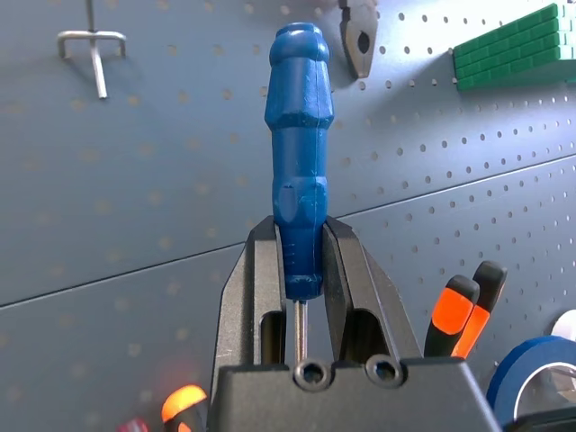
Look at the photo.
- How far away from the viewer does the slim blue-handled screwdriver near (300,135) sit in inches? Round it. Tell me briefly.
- The z-distance from the camera to the slim blue-handled screwdriver near (300,135) is 5 inches.
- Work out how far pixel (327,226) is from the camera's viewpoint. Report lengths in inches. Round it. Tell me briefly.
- Looking through the camera, pixel (327,226) is about 5 inches away.
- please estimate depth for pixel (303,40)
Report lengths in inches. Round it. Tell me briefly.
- From where the picture was taken, pixel (303,40) is about 5 inches away.
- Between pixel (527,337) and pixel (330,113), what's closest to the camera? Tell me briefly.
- Of pixel (527,337) and pixel (330,113), the lower depth value goes to pixel (330,113).
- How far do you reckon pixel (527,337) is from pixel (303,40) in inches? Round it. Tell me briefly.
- From pixel (527,337) to pixel (303,40) it is 14 inches.
